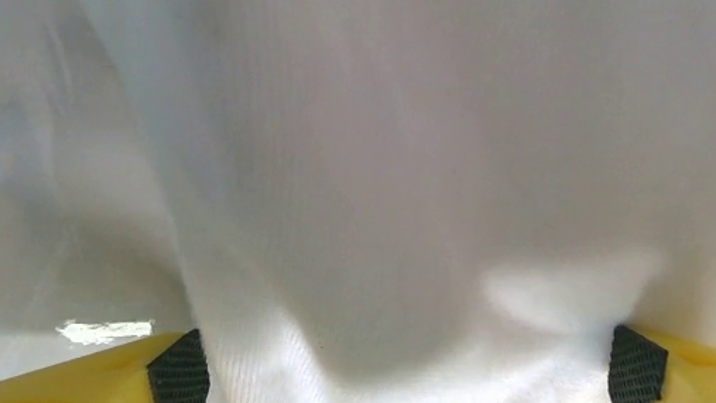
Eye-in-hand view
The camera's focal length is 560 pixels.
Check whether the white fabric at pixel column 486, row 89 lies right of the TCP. yes
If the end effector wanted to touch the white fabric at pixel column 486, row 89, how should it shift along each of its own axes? 0.4 inches to the right, 1.8 inches up, 0.2 inches forward
